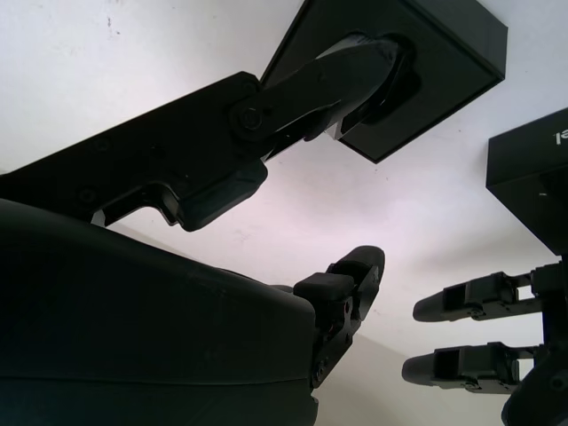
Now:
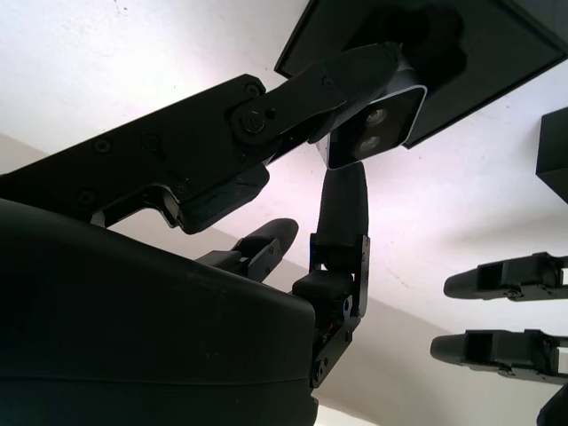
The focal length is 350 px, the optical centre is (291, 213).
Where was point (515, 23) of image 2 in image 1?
[457, 51]
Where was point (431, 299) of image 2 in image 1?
[401, 326]
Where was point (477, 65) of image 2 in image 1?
[430, 86]
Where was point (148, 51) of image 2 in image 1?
[136, 73]
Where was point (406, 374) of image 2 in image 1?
[380, 409]
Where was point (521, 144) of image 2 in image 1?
[474, 165]
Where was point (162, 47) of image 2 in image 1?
[150, 69]
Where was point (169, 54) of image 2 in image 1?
[156, 76]
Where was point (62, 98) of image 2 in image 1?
[44, 117]
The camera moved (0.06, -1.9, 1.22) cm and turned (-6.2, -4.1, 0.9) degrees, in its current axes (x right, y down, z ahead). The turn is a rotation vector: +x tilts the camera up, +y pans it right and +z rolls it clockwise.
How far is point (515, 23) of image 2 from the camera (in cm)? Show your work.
Same point in image 1: (457, 51)
Lens distortion: small
With the camera's turn undone = (457, 51) rotated by (6.2, 4.1, -0.9) degrees = (497, -8)
Parallax in y = -8 - 23 = -31 px
Pixels from centre = -8 - 213 = -221 px
Depth = (focal length * move down - pixels from centre * move ahead) / parallax = (350 * (-1.9) - (-221) * 1.22) / (-31) = (-665 - (-269.62)) / (-31) = -395.38 / (-31) = 12.8 cm
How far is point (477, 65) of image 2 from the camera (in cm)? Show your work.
Same point in image 1: (430, 86)
Lens distortion: small
With the camera's turn undone = (430, 86) rotated by (6.2, 4.1, -0.9) degrees = (465, 34)
Parallax in y = 34 - 65 = -31 px
Pixels from centre = 34 - 213 = -179 px
Depth = (focal length * move down - pixels from centre * move ahead) / parallax = (350 * (-1.9) - (-179) * 1.22) / (-31) = (-665 - (-218.38)) / (-31) = -446.62 / (-31) = 14.4 cm
